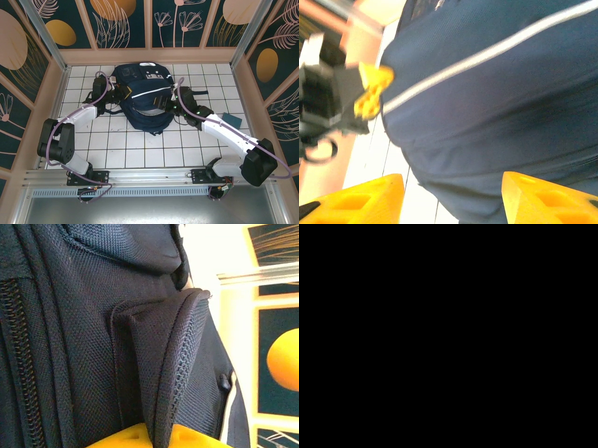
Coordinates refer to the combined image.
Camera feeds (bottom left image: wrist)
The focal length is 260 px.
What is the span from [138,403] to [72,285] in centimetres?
4.7

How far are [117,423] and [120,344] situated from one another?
28 mm

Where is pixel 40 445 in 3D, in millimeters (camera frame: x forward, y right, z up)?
(87, -37, -37)

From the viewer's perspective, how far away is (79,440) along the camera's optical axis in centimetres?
8.5

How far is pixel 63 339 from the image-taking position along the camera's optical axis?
8.5cm

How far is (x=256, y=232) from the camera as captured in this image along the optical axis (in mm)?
592

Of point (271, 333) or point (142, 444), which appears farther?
point (271, 333)

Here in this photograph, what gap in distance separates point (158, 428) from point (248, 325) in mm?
770

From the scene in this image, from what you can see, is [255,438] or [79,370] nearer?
[79,370]

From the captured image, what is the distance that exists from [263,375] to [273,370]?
0.031 meters

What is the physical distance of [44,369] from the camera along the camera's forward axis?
0.084m

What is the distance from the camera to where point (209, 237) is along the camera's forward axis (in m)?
0.619

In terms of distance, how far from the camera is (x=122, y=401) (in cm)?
8.9

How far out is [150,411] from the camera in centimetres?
7.4

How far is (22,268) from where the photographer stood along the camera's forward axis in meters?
0.081

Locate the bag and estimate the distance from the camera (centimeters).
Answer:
(168, 354), 7.6 centimeters

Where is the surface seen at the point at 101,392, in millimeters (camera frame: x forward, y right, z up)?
(86, -16, -19)
